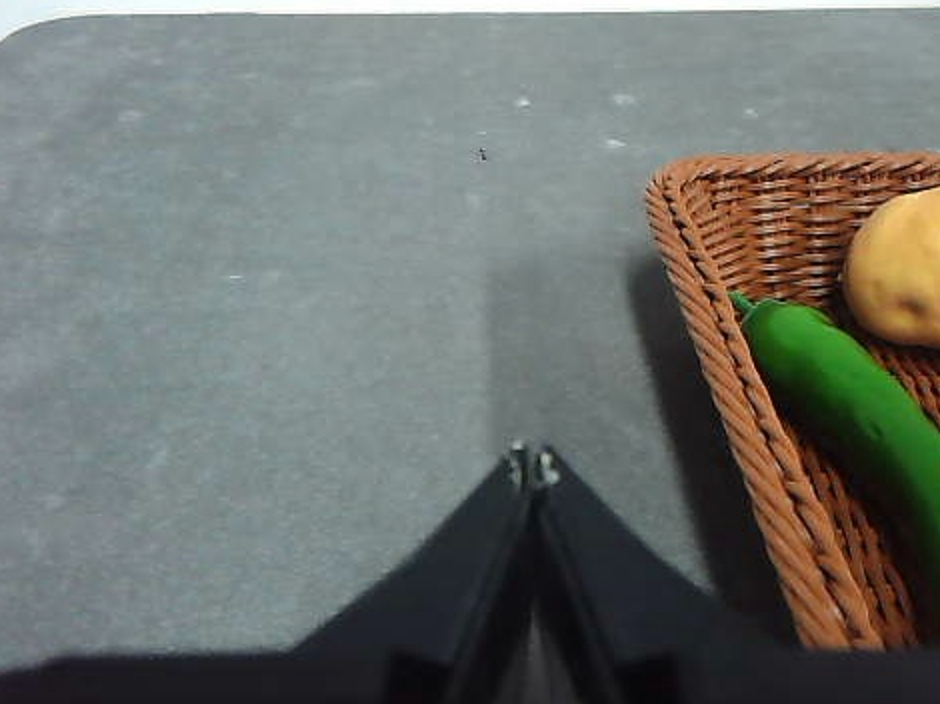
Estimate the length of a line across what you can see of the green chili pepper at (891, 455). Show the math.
Physical size ≈ 2.8 cm
Edges: (853, 481), (935, 427)
Size in the image = sqrt((935 - 853)^2 + (481 - 427)^2) = 98 px
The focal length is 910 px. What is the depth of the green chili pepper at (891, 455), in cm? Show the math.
Distance from the camera = focal length * physical size / size in the image = 910 * 2.8 / 98 = 26.0 cm
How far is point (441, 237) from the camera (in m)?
0.429
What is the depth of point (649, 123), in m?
0.552
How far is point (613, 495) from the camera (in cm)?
29.0
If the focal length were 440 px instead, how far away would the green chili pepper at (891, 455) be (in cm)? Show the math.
Distance from the camera = focal length * physical size / size in the image = 440 * 2.8 / 98 = 12.6 cm
